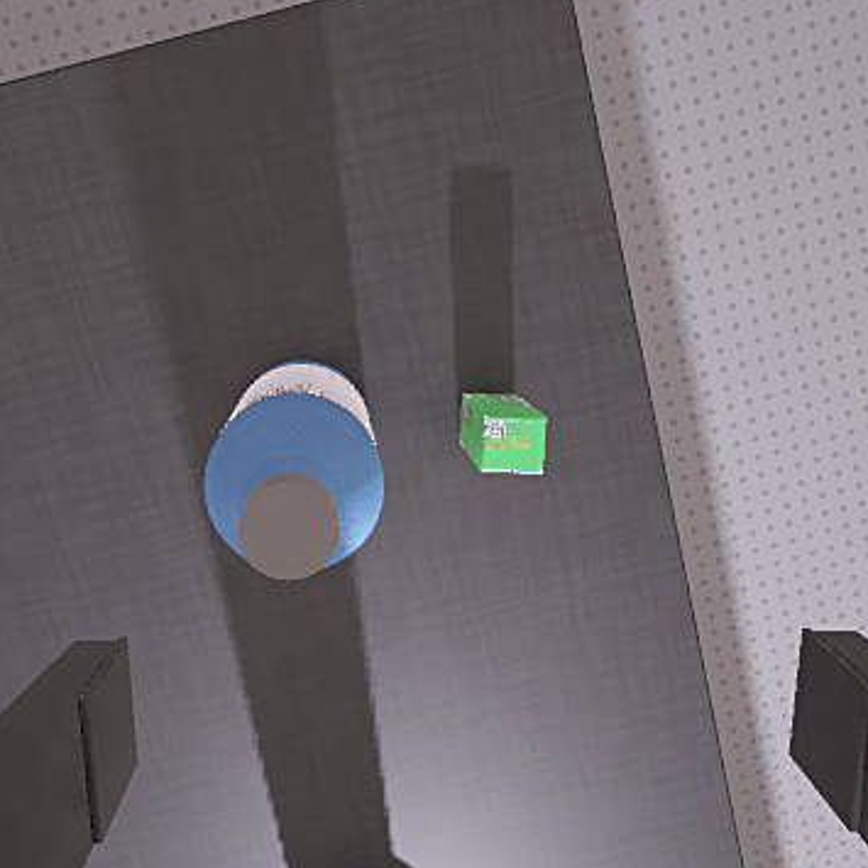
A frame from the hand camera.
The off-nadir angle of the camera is 13°.
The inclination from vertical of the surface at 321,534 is 90°.
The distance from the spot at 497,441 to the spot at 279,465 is 4.7 inches.
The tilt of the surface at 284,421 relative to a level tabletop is 61°.
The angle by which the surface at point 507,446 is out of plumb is 90°.
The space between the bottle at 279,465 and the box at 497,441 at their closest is 1.8 inches.
